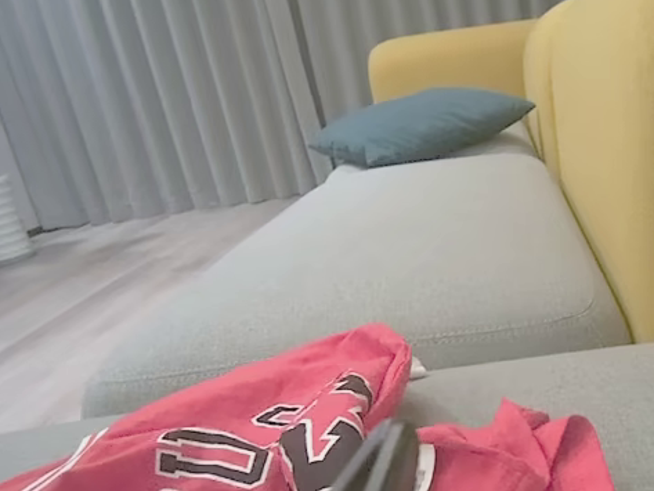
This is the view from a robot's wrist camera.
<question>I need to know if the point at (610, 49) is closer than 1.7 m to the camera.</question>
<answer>Yes</answer>
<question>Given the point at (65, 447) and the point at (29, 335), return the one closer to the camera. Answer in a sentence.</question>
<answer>Of the point at (65, 447) and the point at (29, 335), the lower depth value goes to the point at (65, 447).</answer>
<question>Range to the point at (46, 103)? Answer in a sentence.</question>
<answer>The point at (46, 103) appears at a camera distance of 4.22 m.</answer>
